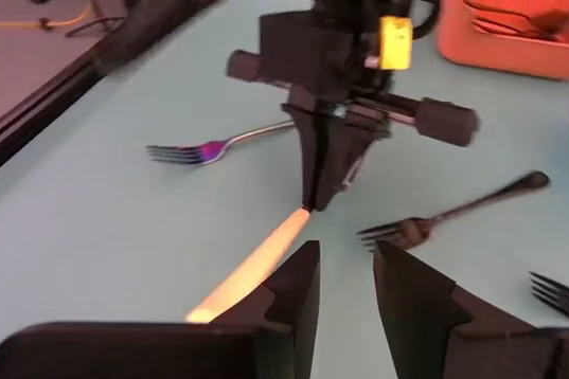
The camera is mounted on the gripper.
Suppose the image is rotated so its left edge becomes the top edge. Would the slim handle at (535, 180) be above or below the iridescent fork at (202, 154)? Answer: Below.
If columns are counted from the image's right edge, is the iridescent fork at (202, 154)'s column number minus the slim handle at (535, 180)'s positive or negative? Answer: Positive.
